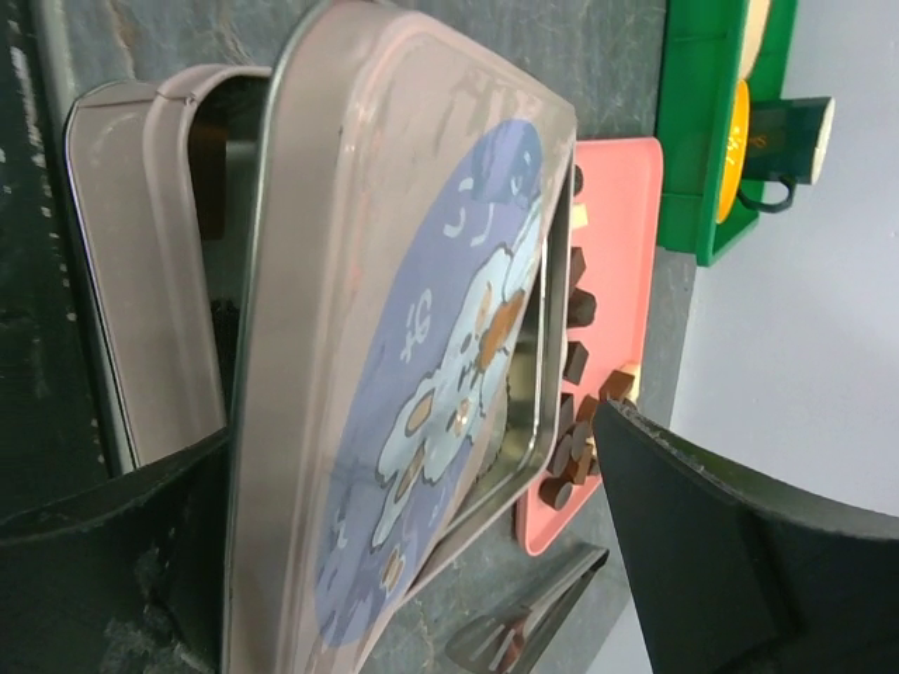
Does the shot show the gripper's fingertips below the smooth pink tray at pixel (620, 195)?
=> Yes.
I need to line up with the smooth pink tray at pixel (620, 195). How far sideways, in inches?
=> 5.6 in to the right.
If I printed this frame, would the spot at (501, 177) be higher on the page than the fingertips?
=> Yes.
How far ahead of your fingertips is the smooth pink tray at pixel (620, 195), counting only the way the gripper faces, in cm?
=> 28.8 cm.
